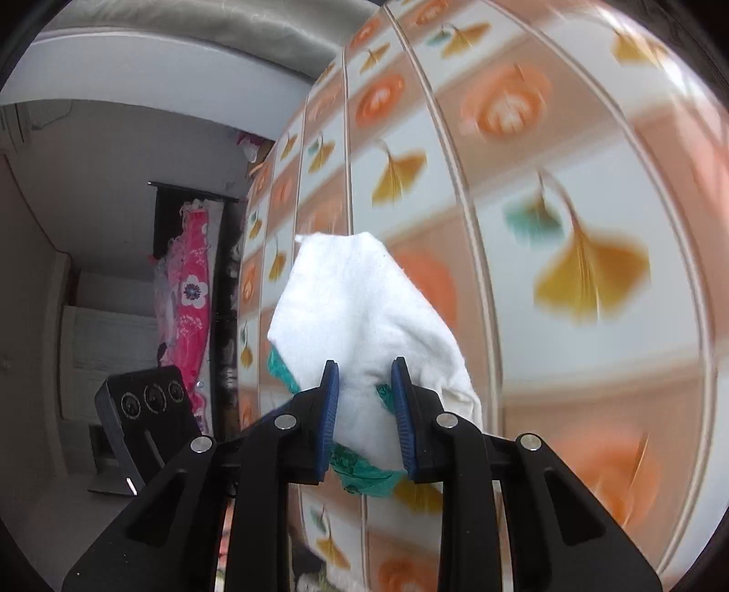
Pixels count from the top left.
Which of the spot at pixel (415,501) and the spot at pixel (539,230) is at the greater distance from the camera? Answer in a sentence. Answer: The spot at pixel (415,501) is the farther one.
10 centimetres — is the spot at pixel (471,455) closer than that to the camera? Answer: Yes
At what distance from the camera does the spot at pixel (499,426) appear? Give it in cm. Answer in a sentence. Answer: That's 10.5 centimetres.
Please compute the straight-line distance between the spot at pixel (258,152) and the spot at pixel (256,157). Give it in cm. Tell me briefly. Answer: Approximately 3.3 centimetres.
